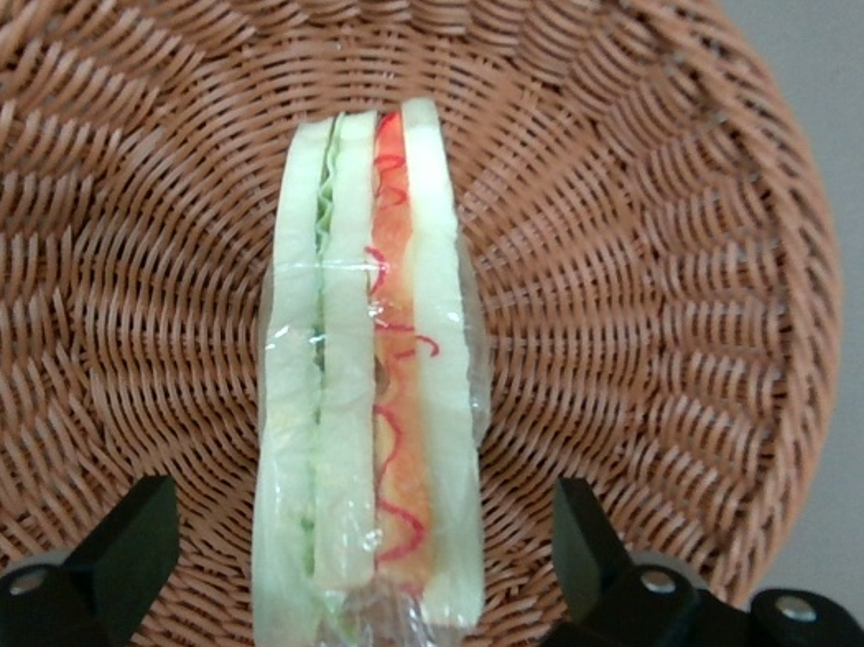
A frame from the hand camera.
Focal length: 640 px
Query: For this image, determine the depth of the basket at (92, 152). Report lengths in metres.
Result: Looks like 0.222 metres.
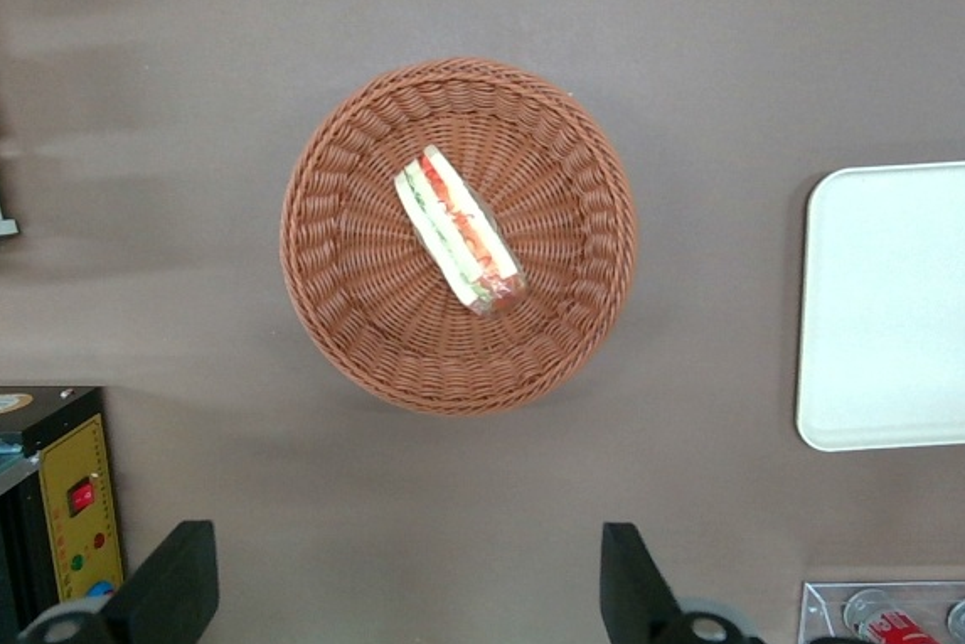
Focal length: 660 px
Query: For this image, determine the depth of the basket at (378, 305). Report lengths in metres.
Result: Looks like 0.597 metres.
